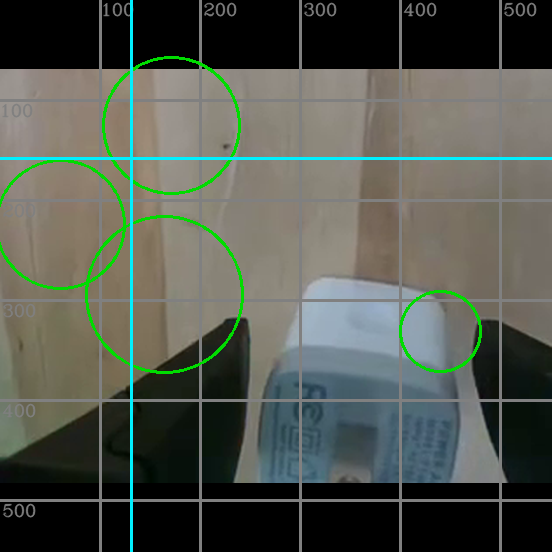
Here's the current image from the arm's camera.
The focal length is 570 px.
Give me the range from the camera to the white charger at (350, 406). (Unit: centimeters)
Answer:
9.5 cm.
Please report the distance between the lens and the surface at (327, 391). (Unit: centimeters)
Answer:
9.5 cm.
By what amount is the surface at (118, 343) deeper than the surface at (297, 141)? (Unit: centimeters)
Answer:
2.6 cm.
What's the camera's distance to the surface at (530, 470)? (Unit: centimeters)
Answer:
8.4 cm.
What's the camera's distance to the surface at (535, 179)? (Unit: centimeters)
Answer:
11.2 cm.
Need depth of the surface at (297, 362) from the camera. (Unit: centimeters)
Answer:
9.6 cm.
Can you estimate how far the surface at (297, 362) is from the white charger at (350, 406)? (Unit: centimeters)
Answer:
1.1 cm.
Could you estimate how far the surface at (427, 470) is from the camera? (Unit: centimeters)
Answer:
9.5 cm.
